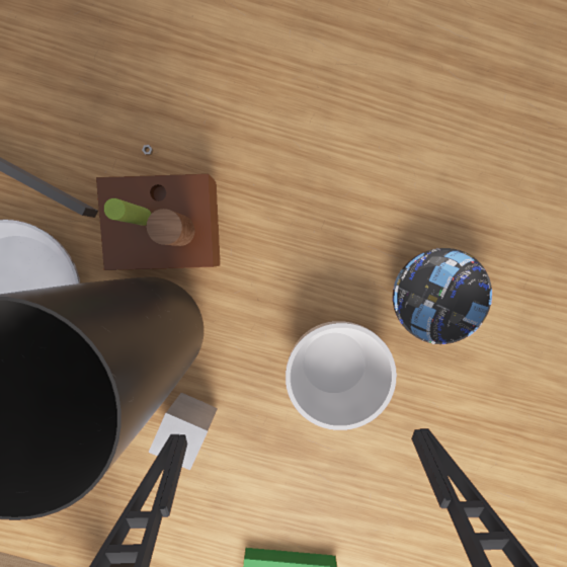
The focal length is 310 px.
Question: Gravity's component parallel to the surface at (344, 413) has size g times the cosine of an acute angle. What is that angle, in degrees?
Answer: Approximately 16°

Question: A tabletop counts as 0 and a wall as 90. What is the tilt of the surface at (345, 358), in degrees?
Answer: Approximately 0°

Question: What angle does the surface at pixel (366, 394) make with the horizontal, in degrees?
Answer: Approximately 62°

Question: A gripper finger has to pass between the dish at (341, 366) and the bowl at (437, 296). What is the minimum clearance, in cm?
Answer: Approximately 3.0 cm

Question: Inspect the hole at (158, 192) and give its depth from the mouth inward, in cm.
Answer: Approximately 0.9 cm

